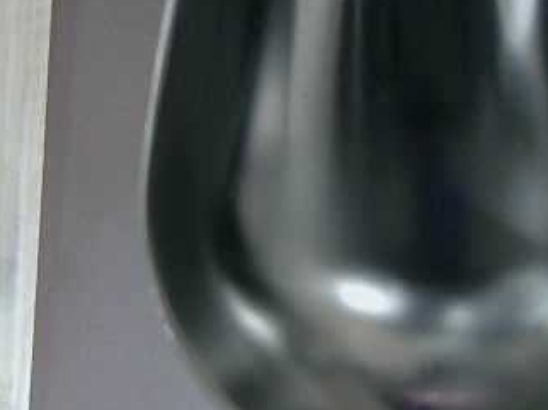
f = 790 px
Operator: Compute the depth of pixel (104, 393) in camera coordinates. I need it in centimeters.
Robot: 43.6 cm or so.
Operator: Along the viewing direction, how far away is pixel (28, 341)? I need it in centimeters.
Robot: Roughly 42.2 cm from the viewpoint.
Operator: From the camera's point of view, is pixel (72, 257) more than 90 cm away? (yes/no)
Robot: No
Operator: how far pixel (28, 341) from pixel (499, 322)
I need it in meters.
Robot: It's about 0.357 m.
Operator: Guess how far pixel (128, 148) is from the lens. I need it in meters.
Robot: I'd say 0.371 m.
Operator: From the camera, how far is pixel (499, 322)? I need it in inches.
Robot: It's roughly 4.2 in from the lens.
